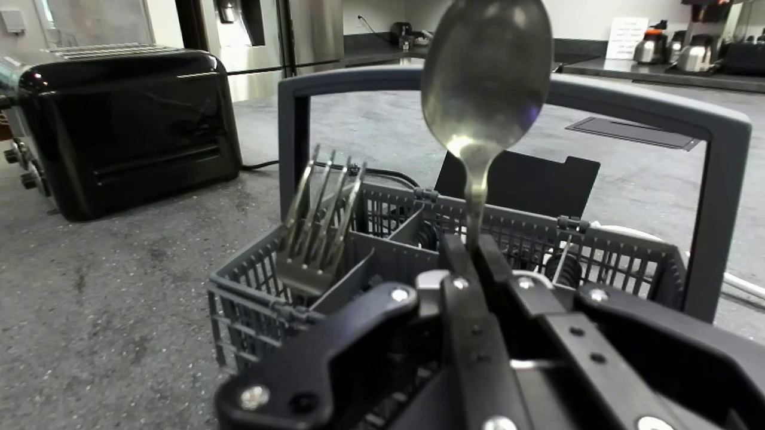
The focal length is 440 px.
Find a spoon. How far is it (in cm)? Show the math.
Pixel: (490, 52)
Edge pixels: (425, 119), (530, 126)
Apparent size = sqrt((530 - 425)**2 + (126 - 119)**2) = 105 px
Physical size ~ 3.5 cm
Distance from the camera = focal length * physical size / apparent size = 440 * 3.5 / 105 = 14.7 cm
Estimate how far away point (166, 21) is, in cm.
216.6
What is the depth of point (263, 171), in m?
0.698
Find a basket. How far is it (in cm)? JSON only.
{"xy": [404, 233], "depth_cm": 28.7}
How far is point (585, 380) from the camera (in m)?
0.082
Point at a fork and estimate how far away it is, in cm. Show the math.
Pixel: (309, 254)
Edge pixels: (287, 215), (347, 231)
Apparent size = sqrt((347 - 287)**2 + (231 - 215)**2) = 62 px
Physical size ~ 3.8 cm
Distance from the camera = focal length * physical size / apparent size = 440 * 3.8 / 62 = 27.0 cm
